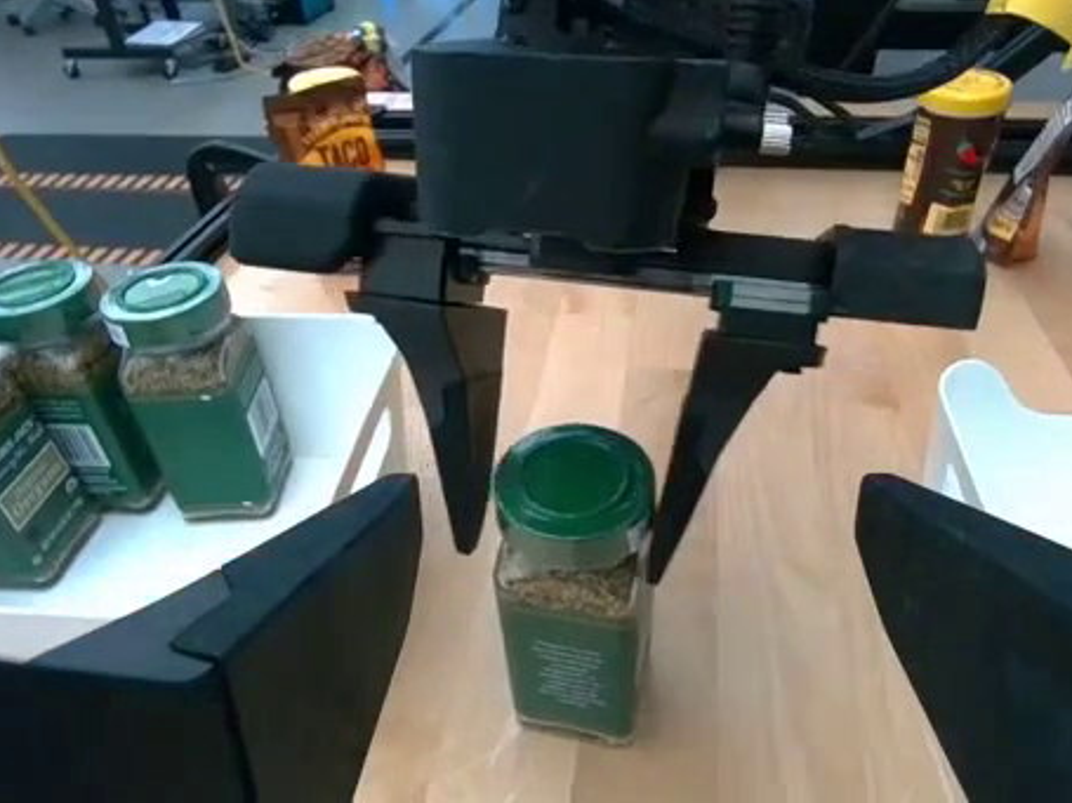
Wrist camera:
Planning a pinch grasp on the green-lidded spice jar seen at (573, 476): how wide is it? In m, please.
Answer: The green-lidded spice jar seen at (573, 476): about 0.041 meters.
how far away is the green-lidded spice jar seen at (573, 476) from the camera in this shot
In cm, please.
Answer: 20.9 centimeters, roughly.
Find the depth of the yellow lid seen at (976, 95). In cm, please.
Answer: The camera is 43.9 centimeters from the yellow lid seen at (976, 95).
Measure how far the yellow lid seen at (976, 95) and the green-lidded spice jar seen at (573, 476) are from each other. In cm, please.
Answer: Somewhere around 38.2 centimeters.
